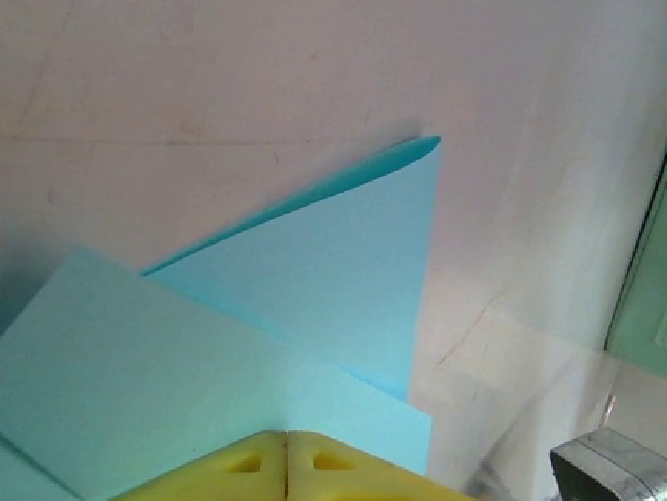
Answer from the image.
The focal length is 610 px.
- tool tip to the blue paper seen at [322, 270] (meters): 0.030
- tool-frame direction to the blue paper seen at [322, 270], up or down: up
